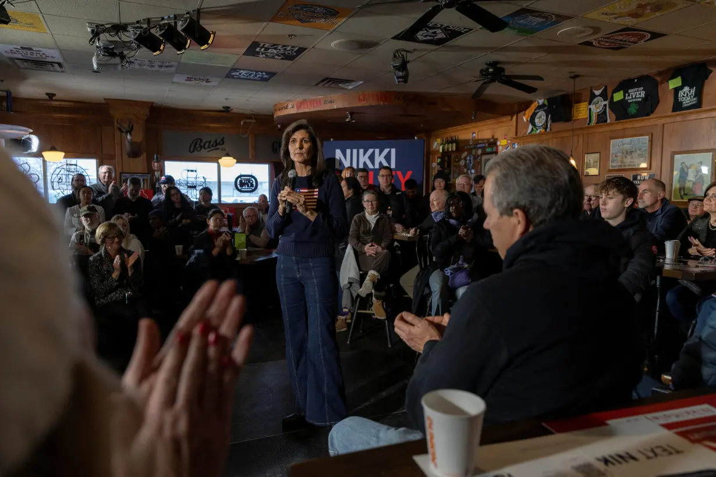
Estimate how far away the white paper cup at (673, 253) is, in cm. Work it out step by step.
Endpoints: (672, 239), (672, 263)
Actual span ≈ 17.9 cm
Span in pixels = 263 − 239 = 24 px
Focal length ≈ 470 px
Distance from the camera = focal length × actual span / span in pixels = 470 × 17.9 / 24 = 350.5 cm
